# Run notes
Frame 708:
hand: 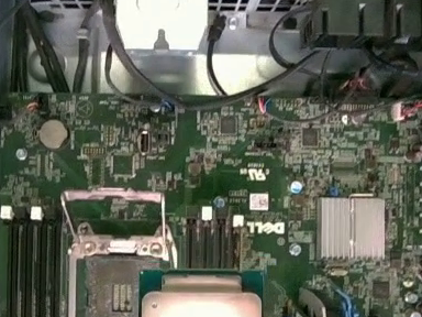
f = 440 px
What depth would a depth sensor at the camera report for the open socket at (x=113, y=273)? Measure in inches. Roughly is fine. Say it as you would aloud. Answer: twelve inches
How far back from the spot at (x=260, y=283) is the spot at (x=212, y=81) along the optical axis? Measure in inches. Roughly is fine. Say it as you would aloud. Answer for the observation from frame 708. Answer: six inches
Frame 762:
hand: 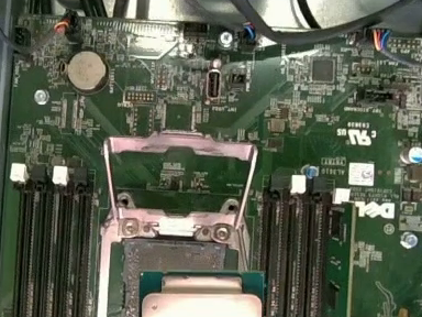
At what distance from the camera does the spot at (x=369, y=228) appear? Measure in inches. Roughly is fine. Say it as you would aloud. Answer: nine inches
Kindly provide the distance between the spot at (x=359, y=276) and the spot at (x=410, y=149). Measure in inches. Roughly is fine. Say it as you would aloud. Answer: three inches
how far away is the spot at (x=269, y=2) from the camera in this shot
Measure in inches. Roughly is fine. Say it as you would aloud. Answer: ten inches
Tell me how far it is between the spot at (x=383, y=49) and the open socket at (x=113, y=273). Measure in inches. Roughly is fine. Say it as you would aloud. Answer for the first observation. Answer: nine inches
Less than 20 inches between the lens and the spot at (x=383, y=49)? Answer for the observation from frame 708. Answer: yep
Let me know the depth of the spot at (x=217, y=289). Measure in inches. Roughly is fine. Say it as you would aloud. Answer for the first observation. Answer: six inches
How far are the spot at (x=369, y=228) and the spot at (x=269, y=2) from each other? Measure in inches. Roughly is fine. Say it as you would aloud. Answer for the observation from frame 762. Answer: five inches
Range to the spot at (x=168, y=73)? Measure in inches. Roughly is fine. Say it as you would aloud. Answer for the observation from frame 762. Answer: nine inches
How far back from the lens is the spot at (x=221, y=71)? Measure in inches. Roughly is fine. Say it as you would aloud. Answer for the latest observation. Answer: nine inches
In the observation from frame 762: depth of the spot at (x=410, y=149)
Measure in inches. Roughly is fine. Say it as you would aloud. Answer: nine inches
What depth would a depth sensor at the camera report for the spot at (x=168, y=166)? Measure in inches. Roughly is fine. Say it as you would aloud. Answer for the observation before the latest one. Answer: twelve inches
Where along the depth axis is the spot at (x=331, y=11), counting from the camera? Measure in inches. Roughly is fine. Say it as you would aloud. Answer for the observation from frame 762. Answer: ten inches
